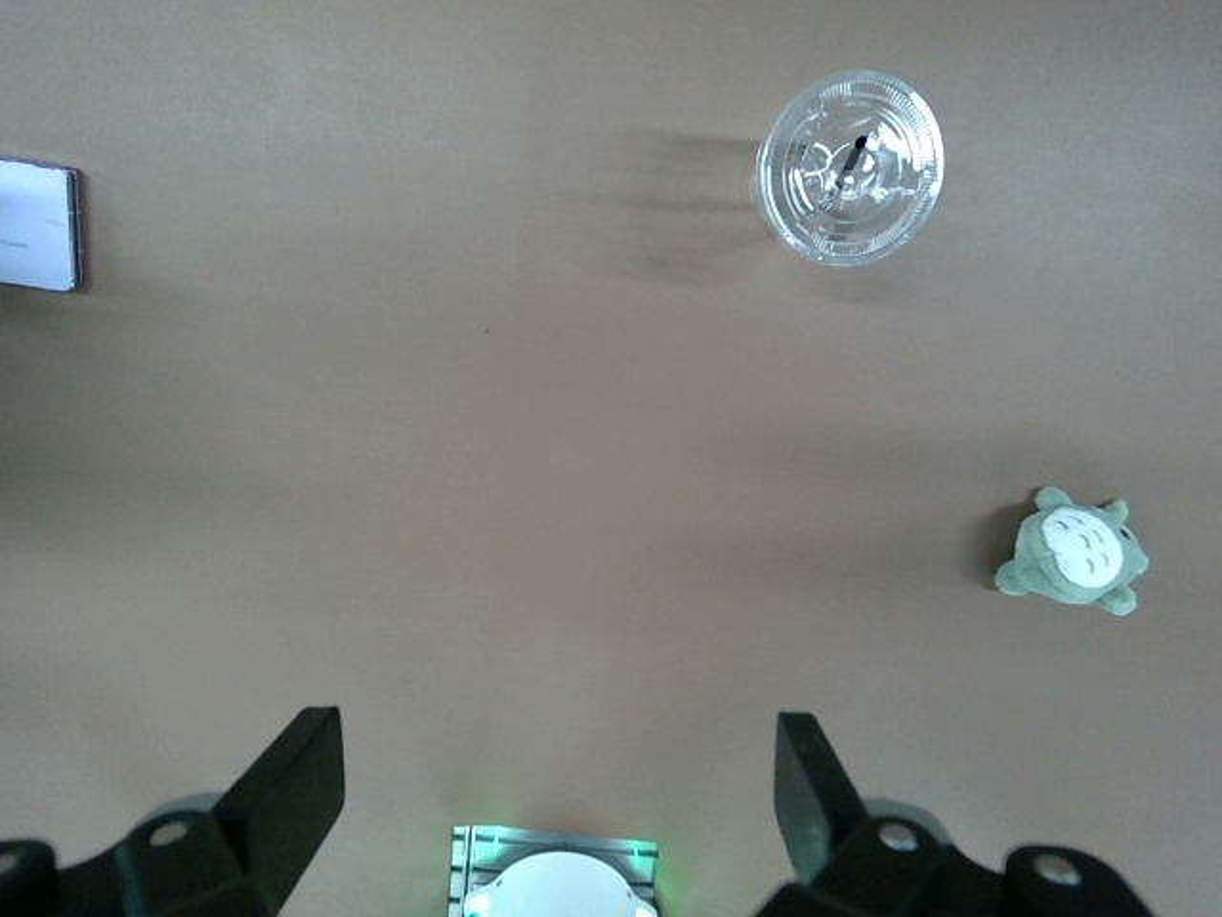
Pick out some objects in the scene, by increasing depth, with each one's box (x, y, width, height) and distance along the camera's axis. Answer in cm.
clear glass cup: [752, 71, 193, 196]; 38.9 cm
green plush toy: [995, 487, 154, 128]; 55.1 cm

